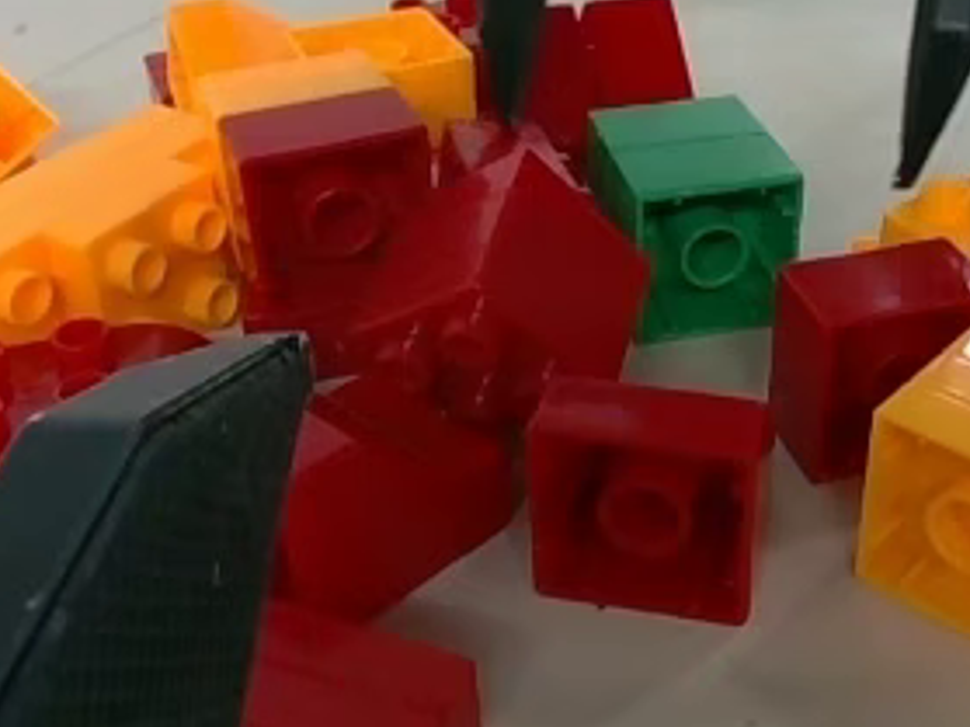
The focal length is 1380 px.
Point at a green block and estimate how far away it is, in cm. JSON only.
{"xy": [700, 206], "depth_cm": 22.6}
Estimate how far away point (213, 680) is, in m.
0.081
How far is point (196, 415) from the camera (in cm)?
8.0
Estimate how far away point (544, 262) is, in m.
0.193
